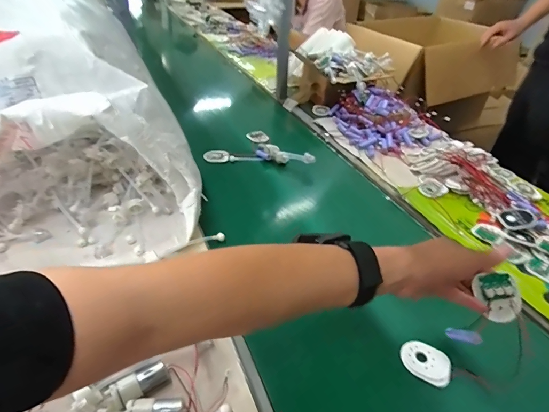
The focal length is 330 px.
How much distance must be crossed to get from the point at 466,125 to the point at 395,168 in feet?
5.139

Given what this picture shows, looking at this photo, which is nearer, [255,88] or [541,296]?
[541,296]

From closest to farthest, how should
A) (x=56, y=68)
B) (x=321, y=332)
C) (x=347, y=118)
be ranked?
(x=321, y=332)
(x=56, y=68)
(x=347, y=118)

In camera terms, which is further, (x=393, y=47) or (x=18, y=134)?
(x=393, y=47)

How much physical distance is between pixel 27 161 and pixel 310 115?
771 mm

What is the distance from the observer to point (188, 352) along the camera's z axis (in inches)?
16.14

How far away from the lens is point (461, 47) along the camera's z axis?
4.555ft

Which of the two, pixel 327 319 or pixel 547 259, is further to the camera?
pixel 547 259

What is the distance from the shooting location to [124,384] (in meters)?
0.363

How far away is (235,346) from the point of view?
0.413 m

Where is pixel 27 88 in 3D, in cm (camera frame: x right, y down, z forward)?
(-43.5, -20.7, 58.7)

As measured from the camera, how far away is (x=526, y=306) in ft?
1.681

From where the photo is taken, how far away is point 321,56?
1092 millimetres

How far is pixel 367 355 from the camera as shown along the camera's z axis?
18.05 inches

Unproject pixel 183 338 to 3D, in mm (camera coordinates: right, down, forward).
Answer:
(-67, 97, 245)

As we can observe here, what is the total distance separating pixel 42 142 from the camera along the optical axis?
51.4 cm

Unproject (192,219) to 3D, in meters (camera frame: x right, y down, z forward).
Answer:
(-0.139, 0.023, 0.568)

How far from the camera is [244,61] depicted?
170.9 cm

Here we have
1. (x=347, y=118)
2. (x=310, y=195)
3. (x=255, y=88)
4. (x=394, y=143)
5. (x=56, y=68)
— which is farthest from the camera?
(x=255, y=88)

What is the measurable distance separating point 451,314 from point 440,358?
0.065m

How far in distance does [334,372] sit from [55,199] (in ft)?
1.868

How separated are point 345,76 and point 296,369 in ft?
2.860

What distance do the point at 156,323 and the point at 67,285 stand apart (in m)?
0.060
